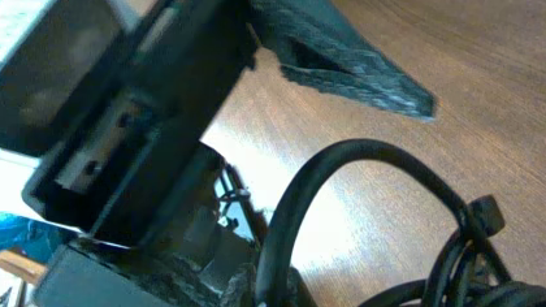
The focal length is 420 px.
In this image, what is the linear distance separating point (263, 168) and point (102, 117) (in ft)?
1.498

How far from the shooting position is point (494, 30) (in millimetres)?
473

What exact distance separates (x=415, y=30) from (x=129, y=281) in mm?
524

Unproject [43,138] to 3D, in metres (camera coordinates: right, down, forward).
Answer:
(-0.061, -0.004, 0.111)

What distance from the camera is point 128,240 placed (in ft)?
0.559

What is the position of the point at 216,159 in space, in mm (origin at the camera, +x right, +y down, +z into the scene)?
(-25, 2, 189)

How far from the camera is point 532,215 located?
34.9cm

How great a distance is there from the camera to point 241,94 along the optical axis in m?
0.749

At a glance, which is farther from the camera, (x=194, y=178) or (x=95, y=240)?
(x=194, y=178)

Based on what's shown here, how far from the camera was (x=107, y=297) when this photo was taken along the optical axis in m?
0.132

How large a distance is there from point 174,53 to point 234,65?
0.112ft

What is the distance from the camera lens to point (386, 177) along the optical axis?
458 millimetres

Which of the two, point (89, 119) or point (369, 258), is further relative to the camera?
point (369, 258)

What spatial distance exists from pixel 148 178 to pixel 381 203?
32.7 cm

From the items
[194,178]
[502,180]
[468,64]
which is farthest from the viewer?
[468,64]

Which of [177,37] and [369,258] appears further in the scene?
[369,258]

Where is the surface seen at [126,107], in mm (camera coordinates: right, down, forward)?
(-51, -16, 146)

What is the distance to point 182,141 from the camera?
16.9cm

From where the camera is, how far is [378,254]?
1.368 ft

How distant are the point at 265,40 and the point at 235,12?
0.76 inches

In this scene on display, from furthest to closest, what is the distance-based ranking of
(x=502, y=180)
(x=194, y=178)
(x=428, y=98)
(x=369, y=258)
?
(x=369, y=258), (x=502, y=180), (x=194, y=178), (x=428, y=98)

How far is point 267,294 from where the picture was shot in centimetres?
7.9

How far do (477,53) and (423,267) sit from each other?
25.1cm
